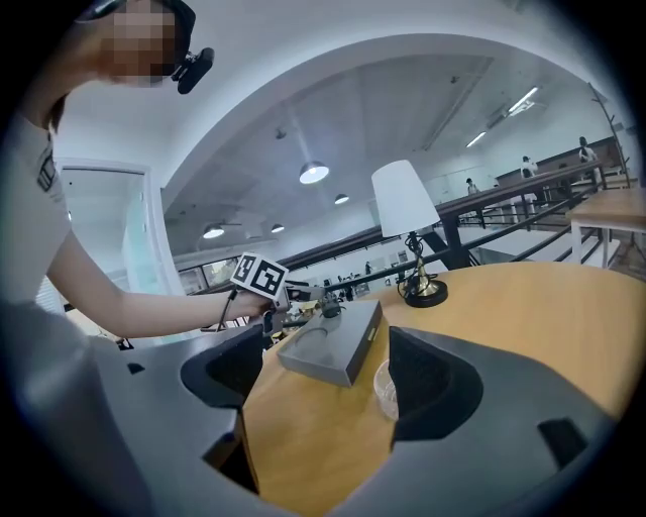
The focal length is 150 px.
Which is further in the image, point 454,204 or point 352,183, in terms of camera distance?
point 352,183

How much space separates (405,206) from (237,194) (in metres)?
5.029

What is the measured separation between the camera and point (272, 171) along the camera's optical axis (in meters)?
3.813

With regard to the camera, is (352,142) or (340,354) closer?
(340,354)

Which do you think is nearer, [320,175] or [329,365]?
[329,365]

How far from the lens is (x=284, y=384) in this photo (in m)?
0.261

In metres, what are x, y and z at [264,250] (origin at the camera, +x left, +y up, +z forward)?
(2.826, 0.181, 7.219)

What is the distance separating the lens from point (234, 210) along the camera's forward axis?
451.6 cm

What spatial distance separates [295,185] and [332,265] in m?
3.750

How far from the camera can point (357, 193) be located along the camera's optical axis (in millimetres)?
5770

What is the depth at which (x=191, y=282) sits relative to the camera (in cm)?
399.1

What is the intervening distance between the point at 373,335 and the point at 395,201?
319mm

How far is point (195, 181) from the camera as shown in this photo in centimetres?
267.2

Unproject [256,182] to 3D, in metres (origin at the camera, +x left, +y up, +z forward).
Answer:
(1.910, 2.106, 4.004)

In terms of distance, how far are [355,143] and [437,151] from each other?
11.954 feet

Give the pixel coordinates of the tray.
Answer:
(338,339)

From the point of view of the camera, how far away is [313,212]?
6483 millimetres

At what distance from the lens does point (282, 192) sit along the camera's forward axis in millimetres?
5202
